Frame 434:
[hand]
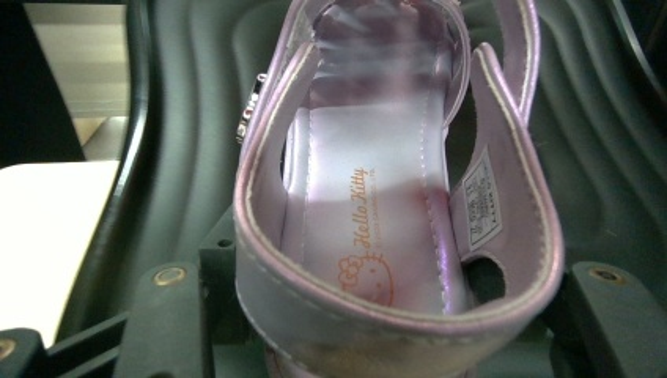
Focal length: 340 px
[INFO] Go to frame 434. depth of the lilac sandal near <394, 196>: 9.8 cm
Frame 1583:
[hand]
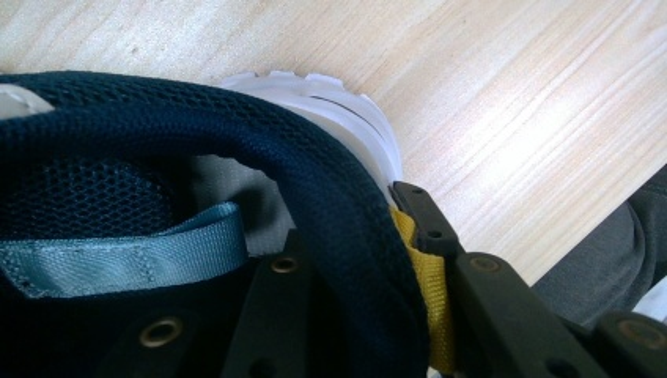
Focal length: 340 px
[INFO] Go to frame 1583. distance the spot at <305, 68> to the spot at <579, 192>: 15.7 cm
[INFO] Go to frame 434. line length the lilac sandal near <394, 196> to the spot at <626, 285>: 5.4 cm
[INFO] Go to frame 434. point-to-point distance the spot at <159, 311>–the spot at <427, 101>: 10.6 cm
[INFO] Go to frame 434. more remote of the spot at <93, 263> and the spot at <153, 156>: the spot at <153, 156>
